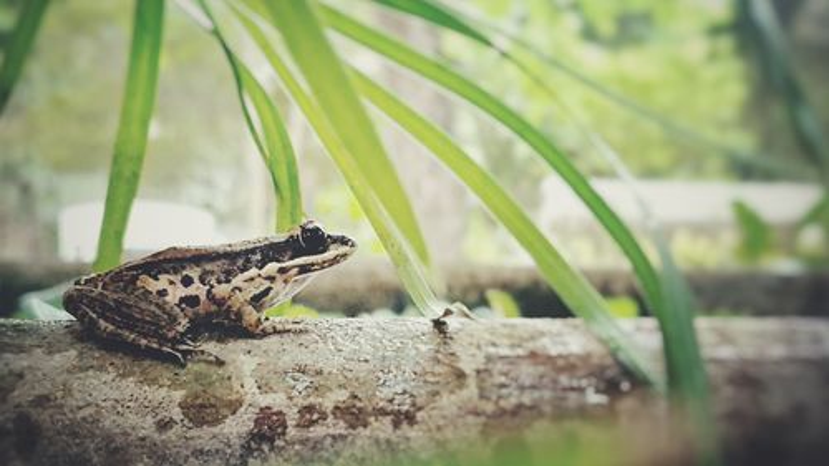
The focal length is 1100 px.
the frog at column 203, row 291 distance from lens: 24.0 cm
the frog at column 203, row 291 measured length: 6.2 cm
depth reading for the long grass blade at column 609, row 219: 21.8 cm
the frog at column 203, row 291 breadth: 2.5 cm
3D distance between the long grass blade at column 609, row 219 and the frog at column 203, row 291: 8.9 cm
